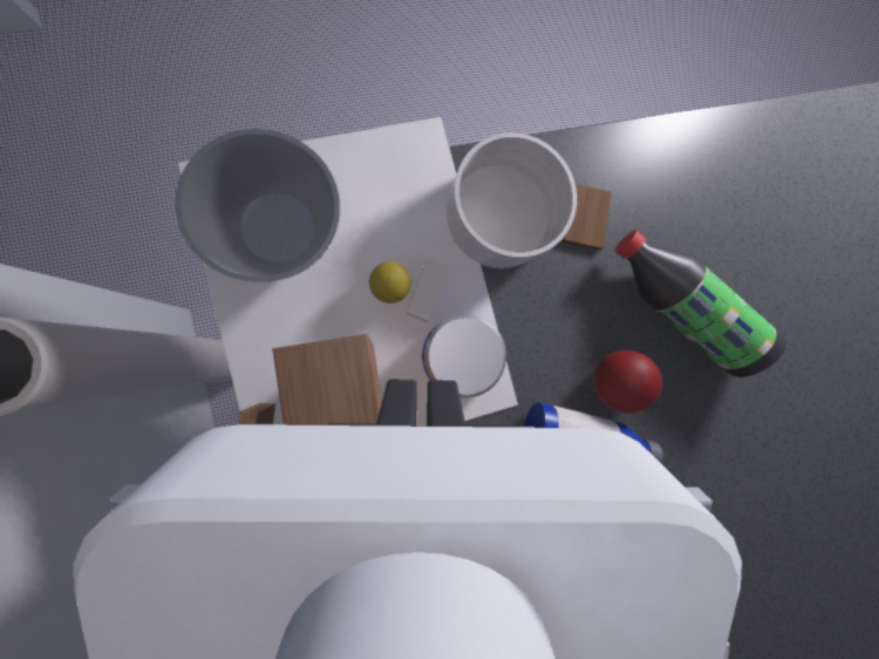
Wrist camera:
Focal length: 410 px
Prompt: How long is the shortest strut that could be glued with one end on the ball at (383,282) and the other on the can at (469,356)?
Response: 1.7 inches.

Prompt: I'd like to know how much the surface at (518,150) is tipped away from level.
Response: 89 deg.

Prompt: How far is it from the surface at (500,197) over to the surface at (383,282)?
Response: 6.8 inches.

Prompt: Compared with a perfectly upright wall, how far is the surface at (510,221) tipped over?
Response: 90 deg.

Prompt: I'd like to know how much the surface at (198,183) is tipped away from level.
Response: 73 deg.

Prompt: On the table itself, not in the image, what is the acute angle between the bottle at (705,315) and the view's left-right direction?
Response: 39 deg.

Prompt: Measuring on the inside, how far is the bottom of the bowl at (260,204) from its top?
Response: 2.5 inches.

